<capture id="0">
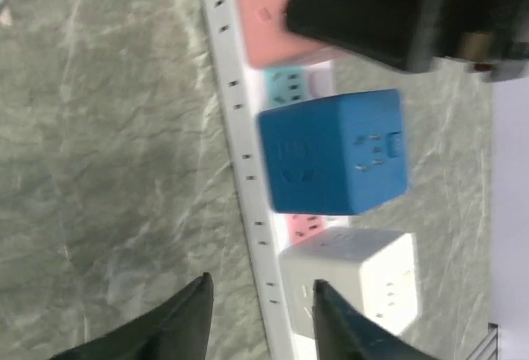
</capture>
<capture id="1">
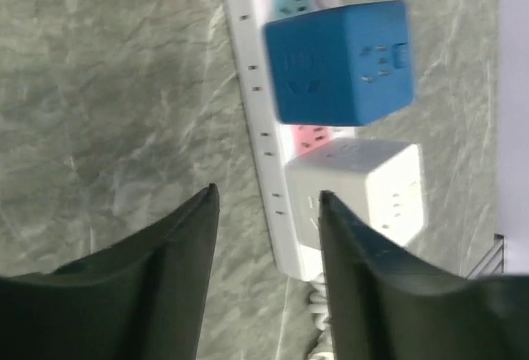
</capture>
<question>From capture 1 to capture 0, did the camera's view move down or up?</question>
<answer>up</answer>
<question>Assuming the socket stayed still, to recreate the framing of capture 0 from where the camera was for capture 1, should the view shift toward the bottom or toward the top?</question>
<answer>toward the top</answer>
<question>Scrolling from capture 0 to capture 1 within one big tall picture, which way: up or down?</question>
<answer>down</answer>
